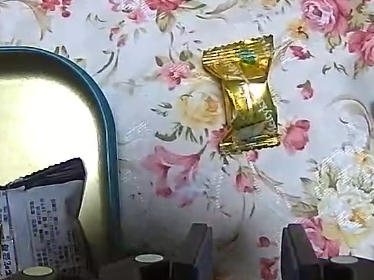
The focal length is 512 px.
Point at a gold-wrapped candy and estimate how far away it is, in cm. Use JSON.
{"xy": [242, 96], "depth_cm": 22.8}
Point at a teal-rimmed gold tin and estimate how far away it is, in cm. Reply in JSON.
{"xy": [103, 109], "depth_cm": 20.1}
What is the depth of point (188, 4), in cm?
24.3
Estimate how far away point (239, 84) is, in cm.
22.8
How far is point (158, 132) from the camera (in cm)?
23.3
